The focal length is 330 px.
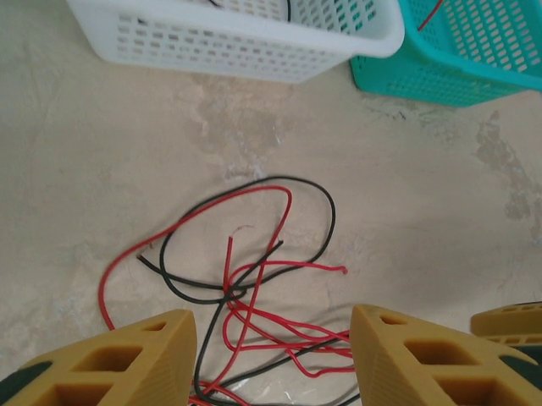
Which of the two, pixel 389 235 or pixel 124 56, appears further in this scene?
pixel 389 235

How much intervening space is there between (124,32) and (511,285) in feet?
1.577

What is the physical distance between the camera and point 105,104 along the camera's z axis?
25.5 cm

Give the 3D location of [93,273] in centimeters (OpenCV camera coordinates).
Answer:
(-11.7, 4.9, 22.0)

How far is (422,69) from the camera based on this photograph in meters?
0.312

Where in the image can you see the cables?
[246, 292]

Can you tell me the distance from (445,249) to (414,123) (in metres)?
0.157

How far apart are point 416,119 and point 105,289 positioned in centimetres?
38.5

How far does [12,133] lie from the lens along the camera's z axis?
0.733 feet

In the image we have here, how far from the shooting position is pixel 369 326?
77 millimetres

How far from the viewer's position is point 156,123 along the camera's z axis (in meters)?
0.268

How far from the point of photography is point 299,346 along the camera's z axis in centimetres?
26.1

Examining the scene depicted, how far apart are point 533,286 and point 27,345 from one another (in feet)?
1.736

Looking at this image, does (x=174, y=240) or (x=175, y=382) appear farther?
(x=174, y=240)

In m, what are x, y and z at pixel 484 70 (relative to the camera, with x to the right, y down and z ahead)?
(0.202, -0.121, 0.303)

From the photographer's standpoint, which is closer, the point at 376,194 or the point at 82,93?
the point at 82,93

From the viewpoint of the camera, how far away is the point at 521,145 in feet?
1.639

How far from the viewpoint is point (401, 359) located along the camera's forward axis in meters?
0.063
